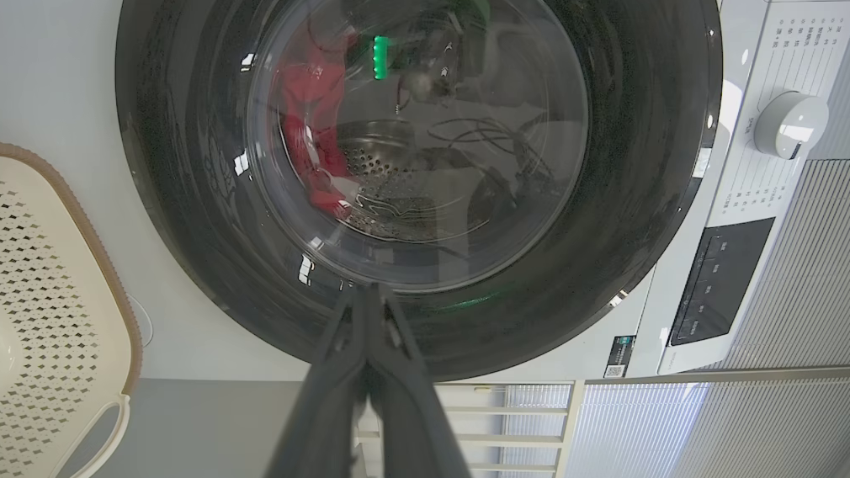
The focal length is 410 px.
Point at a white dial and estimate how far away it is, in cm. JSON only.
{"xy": [790, 124], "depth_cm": 29.7}
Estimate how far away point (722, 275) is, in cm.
38.0
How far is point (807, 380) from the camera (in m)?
1.315
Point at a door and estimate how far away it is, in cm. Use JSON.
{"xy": [177, 140], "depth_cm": 32.0}
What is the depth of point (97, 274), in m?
0.400
